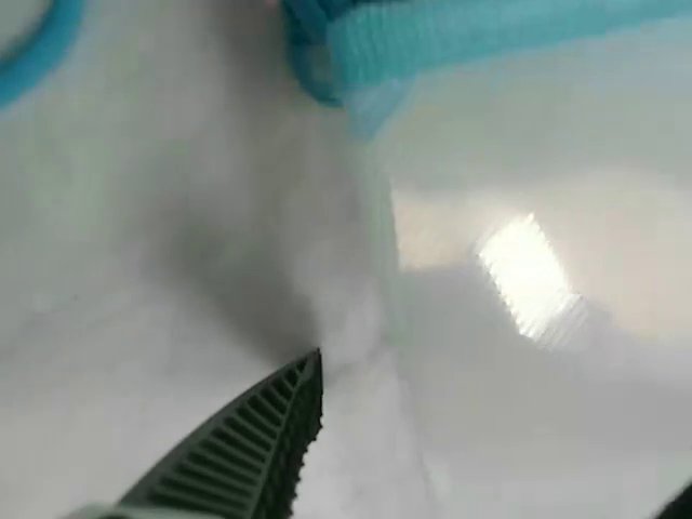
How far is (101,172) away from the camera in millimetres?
127

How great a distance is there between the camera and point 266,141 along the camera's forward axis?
0.417 feet

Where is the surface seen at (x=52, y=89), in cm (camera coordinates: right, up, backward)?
(-7.2, 4.3, -12.1)

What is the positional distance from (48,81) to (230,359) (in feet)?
0.286

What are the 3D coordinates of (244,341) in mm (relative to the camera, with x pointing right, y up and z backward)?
(-30, -23, -144)

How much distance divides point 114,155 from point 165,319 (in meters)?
0.047

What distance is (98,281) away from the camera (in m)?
0.136

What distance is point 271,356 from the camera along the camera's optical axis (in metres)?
0.146

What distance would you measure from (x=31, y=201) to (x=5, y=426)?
0.224 feet

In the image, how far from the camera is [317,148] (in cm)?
12.9

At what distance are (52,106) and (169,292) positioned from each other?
0.055 meters

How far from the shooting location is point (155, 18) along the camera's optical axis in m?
0.117

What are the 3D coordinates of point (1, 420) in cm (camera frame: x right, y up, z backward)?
(-10.1, -4.6, -14.3)

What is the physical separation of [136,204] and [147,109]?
25mm

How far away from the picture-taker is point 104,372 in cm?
14.4

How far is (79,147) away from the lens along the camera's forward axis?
0.411ft

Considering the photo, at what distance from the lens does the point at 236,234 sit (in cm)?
13.5

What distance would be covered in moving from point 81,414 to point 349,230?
0.321 feet
